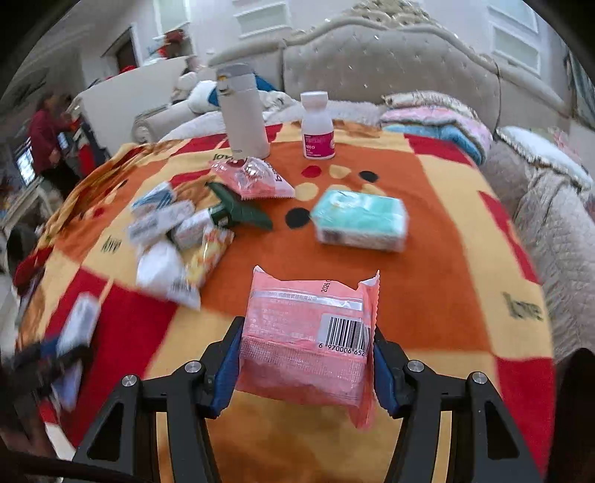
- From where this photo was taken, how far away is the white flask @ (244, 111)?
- I'd estimate 0.286 m.
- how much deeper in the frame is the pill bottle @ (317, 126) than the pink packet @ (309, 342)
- I'd say 0.203 m.
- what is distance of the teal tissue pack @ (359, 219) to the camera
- I'd estimate 0.185 m.
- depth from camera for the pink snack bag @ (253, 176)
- Close to 0.226 m.
